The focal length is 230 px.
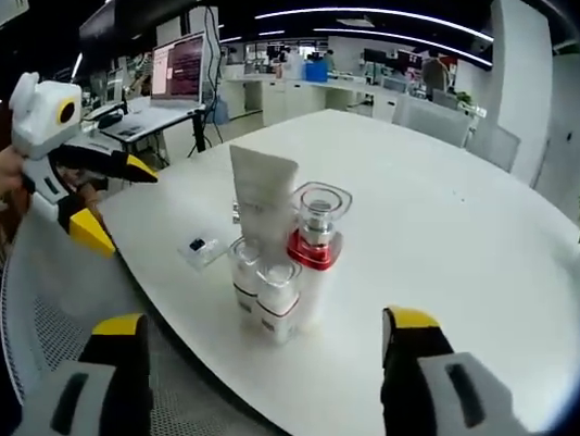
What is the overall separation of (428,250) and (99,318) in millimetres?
512

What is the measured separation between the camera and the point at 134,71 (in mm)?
2388

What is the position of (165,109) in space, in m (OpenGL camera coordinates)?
(-0.388, 0.348, -0.589)

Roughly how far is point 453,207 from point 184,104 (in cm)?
79.2

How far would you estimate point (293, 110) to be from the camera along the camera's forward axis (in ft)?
8.717

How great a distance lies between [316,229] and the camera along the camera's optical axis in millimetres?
153

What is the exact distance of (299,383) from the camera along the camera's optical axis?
187 millimetres

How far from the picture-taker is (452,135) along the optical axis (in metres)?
1.011

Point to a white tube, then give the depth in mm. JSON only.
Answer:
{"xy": [263, 200], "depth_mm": 169}

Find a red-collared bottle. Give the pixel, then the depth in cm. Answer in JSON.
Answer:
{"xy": [314, 251], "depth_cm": 15.9}

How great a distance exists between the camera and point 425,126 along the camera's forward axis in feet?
3.518

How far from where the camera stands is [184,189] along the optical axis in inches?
18.19

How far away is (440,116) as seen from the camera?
3.269 feet

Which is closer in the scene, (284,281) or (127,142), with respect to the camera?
(284,281)

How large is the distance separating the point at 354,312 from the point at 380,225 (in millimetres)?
182

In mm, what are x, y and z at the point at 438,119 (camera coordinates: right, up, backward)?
(858, 543, -1010)

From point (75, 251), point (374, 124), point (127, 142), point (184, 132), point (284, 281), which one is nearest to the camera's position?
point (284, 281)

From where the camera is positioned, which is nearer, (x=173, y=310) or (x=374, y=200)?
(x=173, y=310)

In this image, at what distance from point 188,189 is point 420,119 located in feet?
4.124
